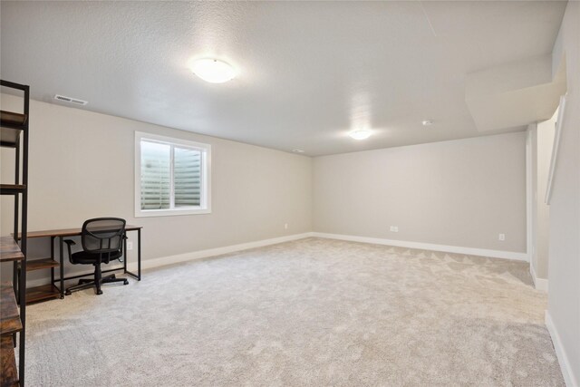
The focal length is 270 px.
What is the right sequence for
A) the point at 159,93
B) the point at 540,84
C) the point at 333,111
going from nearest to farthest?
the point at 540,84 < the point at 159,93 < the point at 333,111

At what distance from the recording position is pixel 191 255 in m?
4.95

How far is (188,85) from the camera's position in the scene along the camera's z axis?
295 centimetres

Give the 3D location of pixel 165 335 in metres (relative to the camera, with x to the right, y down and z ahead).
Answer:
(-1.03, 1.18, 2.27)

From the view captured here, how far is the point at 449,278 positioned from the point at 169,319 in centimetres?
355

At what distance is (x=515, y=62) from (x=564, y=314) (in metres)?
2.05

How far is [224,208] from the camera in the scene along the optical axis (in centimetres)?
553

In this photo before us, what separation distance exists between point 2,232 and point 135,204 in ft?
4.77

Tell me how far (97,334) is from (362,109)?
374 cm

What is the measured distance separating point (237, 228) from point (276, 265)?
1.59 metres

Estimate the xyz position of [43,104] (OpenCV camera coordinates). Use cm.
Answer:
(-307, -111, 343)

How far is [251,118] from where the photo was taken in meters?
4.13

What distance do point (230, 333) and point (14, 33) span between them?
2.82m

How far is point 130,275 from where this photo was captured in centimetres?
395

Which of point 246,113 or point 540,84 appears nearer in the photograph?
point 540,84

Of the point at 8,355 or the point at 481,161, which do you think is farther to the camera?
the point at 481,161

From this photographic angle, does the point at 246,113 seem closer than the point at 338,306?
No

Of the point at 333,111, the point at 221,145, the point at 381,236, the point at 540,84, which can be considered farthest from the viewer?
the point at 381,236

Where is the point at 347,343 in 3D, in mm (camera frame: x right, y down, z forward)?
(447, 1170, 2137)

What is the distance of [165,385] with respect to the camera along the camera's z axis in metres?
1.67

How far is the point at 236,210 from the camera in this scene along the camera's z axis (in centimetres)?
577

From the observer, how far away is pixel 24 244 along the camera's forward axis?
4.87 ft

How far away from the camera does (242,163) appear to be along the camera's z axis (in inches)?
233
